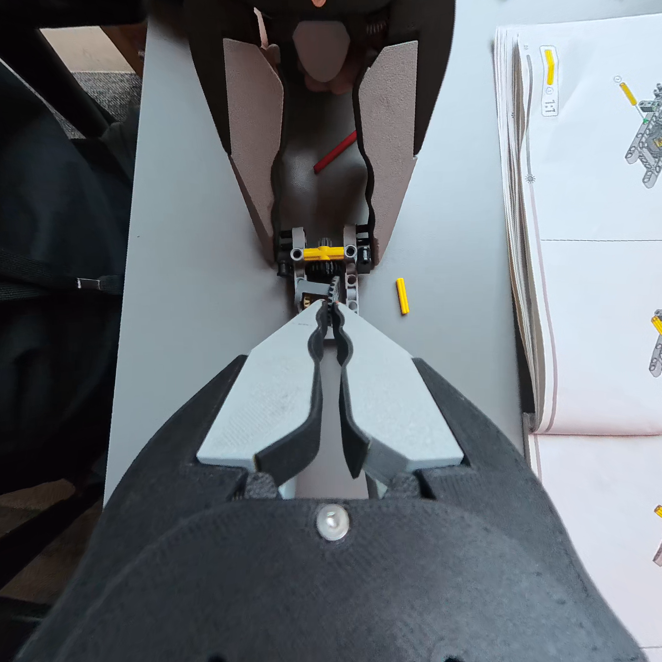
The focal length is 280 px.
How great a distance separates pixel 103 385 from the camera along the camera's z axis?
8.89 inches

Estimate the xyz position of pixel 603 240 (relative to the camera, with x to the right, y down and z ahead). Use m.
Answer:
(0.169, -0.056, 0.172)

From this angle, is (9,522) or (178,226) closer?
(178,226)

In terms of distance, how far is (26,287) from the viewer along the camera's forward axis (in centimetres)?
17.0

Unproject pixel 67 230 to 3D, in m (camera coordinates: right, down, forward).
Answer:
(-0.188, -0.071, 0.198)

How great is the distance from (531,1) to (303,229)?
0.218m

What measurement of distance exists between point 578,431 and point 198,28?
0.273 meters

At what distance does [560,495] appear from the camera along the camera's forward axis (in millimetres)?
171

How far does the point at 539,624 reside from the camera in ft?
0.128

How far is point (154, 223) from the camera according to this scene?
196 mm

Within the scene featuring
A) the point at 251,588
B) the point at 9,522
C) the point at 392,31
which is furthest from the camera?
the point at 9,522

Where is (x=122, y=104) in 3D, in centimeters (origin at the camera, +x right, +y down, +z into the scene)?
(-68.5, -74.4, 91.1)

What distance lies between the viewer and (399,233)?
0.187 meters

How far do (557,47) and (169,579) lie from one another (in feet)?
1.028

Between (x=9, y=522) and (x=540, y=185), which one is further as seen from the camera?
(x=9, y=522)

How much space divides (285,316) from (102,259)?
0.155 metres

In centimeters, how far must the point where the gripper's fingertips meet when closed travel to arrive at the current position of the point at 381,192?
6.5

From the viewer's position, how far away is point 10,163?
0.181m

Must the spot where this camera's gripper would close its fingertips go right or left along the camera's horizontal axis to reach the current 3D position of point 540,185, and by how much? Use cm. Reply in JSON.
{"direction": "right", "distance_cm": 13.2}

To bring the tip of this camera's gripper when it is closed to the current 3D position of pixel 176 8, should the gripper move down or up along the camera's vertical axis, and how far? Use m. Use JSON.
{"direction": "up", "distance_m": 0.217}

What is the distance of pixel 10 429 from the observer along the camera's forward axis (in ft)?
0.597

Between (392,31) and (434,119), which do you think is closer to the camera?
(392,31)

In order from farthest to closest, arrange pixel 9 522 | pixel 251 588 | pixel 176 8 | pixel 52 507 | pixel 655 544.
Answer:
pixel 9 522 > pixel 52 507 > pixel 176 8 > pixel 655 544 > pixel 251 588

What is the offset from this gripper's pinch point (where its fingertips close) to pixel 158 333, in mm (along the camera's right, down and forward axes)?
(-119, 16, 40)

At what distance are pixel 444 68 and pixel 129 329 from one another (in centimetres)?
23.0

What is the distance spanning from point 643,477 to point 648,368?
0.221 ft

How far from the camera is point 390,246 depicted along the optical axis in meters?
0.187
